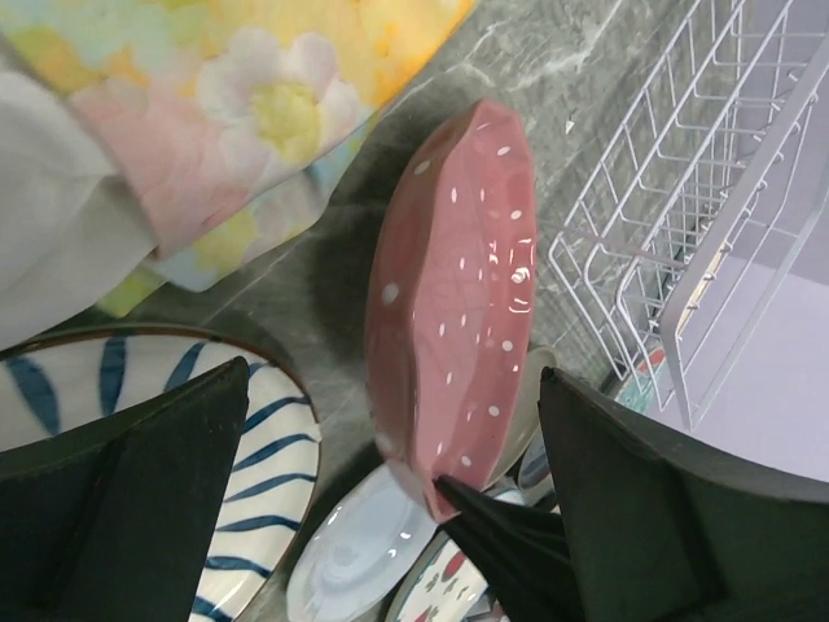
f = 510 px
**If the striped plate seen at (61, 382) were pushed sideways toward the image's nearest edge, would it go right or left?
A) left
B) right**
A

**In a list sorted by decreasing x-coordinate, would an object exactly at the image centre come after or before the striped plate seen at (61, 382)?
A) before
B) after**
A

